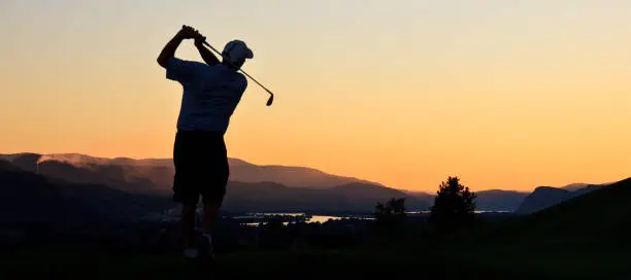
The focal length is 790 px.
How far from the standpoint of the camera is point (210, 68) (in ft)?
36.9

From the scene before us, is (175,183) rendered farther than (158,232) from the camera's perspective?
No

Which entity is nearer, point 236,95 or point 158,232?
point 236,95

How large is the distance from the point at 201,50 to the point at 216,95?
1272 millimetres

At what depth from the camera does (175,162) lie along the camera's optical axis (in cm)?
1118

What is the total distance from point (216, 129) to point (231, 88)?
66 cm

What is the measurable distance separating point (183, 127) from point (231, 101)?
33.3 inches

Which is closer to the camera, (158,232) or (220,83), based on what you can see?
(220,83)

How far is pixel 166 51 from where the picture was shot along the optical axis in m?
11.2

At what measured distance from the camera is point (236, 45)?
452 inches

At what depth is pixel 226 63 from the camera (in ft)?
37.9

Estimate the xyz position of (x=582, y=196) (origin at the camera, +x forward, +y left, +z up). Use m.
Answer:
(38.97, -13.13, -2.77)

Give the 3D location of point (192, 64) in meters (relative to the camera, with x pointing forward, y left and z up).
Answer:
(11.12, 1.73, 1.06)

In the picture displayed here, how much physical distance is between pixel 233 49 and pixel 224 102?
0.79 metres

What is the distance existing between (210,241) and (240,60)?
265cm

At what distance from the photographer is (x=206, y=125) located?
11.1m

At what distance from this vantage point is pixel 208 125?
36.4 ft

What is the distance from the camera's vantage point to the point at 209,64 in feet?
40.4

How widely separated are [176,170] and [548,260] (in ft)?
31.4

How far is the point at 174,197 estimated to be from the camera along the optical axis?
11156 millimetres

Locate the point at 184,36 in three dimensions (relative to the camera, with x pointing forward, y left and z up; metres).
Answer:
(11.52, 1.91, 1.51)
